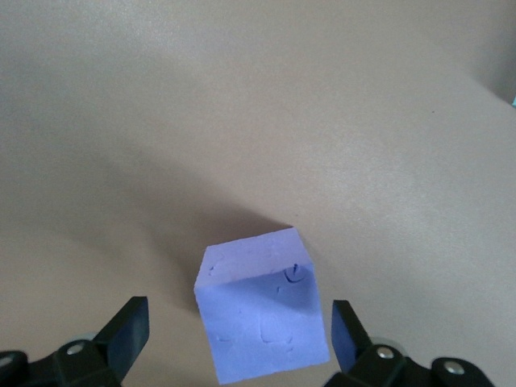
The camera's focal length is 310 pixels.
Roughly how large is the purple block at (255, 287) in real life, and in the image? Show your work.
Real size ≈ 7.7 cm
Edges: (245, 239), (274, 372)
Size in the image = sqrt((274 - 245)^2 + (372 - 239)^2) = 136 px
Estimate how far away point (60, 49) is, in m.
0.179
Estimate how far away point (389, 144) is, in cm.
20.4
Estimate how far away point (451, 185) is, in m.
0.212
